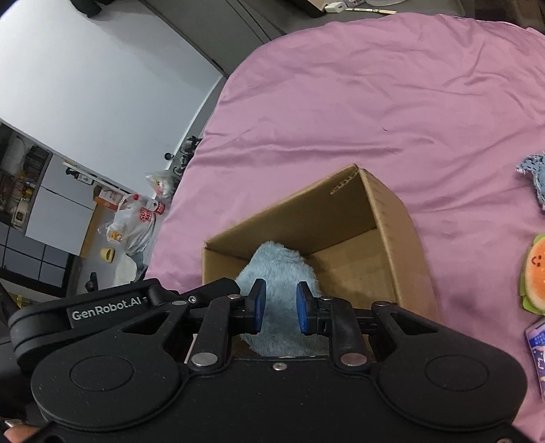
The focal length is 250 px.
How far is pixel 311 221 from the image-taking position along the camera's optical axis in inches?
7.58

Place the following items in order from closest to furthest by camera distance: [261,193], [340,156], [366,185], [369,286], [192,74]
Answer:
[366,185] < [369,286] < [340,156] < [261,193] < [192,74]

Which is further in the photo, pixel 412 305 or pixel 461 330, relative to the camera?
pixel 461 330

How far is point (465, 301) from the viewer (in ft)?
0.505

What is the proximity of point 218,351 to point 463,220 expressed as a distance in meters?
0.209

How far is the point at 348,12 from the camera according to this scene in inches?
16.60

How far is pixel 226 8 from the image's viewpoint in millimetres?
848

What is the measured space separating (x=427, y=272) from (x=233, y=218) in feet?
0.802

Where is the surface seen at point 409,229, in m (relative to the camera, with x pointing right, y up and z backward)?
(0.089, -0.003, -0.160)

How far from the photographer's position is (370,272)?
0.204 m

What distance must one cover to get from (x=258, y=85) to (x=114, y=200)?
5.133ft

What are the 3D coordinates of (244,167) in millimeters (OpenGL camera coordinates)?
(-50, 82, -356)

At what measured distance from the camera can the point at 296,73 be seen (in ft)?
1.186

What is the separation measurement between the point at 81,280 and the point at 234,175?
99.86 inches

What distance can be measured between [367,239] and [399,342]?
162 millimetres

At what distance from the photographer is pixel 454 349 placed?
0.052 meters

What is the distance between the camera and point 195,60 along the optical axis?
1.234m

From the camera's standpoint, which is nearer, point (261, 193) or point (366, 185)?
point (366, 185)

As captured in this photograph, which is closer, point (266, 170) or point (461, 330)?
point (461, 330)

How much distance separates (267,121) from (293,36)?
0.758 ft

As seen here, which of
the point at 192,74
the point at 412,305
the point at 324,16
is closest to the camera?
the point at 412,305

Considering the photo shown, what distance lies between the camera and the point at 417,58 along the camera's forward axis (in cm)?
24.8

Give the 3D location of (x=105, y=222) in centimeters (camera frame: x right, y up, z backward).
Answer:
(-151.0, 2.2, -183.7)
